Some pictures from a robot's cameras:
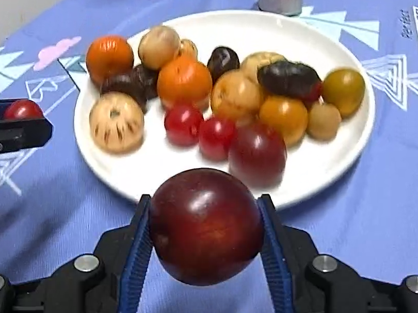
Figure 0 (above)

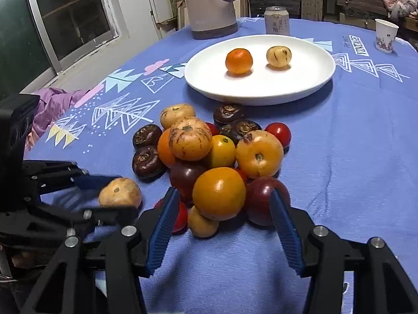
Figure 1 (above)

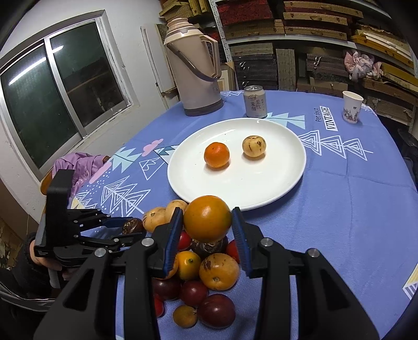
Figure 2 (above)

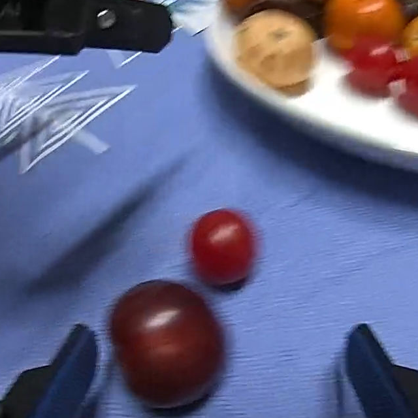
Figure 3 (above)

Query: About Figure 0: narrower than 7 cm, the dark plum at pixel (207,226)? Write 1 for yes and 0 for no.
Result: 1
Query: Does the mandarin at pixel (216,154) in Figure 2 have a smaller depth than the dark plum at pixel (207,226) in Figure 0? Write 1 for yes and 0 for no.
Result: 0
